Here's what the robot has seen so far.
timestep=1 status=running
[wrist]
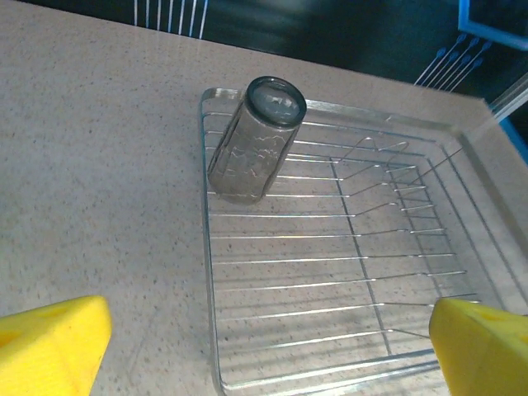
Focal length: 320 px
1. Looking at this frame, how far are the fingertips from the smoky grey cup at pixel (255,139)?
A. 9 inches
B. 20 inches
A.
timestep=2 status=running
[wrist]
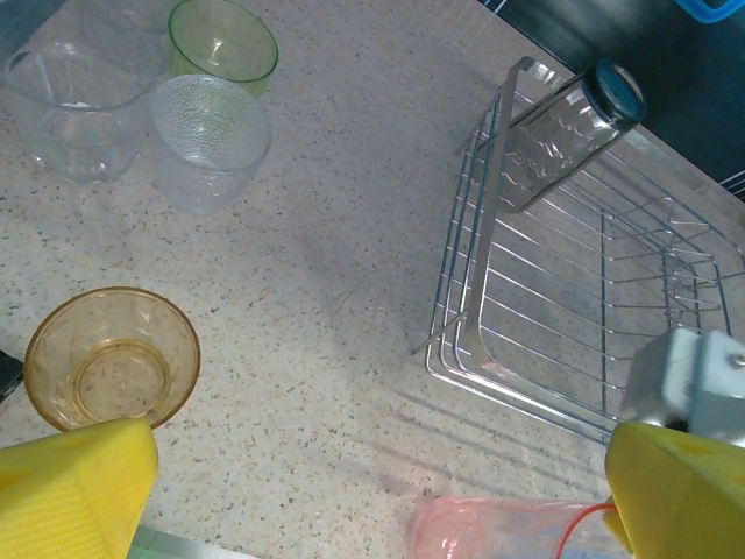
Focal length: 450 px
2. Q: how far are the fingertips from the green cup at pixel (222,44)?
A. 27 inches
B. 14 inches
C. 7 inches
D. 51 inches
B.
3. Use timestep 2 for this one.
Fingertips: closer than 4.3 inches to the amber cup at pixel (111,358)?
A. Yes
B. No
B.
